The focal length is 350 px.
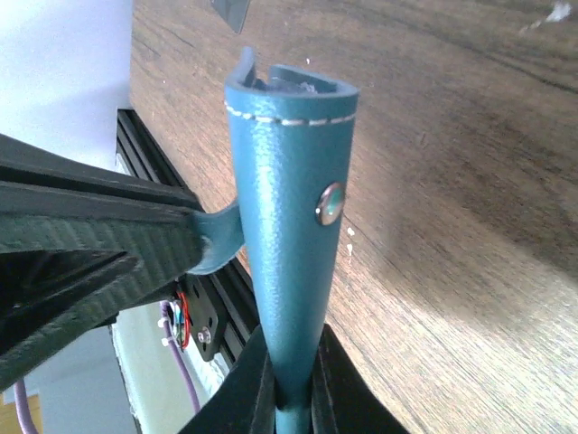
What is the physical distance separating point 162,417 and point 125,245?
54.8 centimetres

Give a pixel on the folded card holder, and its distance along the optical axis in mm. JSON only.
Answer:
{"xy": [287, 181], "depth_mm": 48}

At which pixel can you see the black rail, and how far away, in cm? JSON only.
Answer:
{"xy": [237, 300], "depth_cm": 29.0}

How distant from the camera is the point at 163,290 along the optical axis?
34.0cm

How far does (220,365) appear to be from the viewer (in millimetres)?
312

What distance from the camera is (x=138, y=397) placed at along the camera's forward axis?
651 mm

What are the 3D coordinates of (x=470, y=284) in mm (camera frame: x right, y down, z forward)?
(68, 25, 129)

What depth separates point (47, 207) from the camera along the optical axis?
7.4 centimetres

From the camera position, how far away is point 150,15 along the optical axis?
0.372m

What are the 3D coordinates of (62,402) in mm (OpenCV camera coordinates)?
(-1833, 1516, 2846)

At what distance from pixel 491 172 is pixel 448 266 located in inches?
1.53

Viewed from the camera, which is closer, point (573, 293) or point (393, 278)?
point (573, 293)

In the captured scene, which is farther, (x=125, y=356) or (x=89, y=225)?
(x=125, y=356)

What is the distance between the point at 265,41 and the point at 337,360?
20.0cm

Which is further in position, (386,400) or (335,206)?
(386,400)

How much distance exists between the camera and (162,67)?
0.362 meters

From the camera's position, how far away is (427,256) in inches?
5.60

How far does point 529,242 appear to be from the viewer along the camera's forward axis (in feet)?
0.369

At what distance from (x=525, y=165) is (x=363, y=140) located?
0.068 m
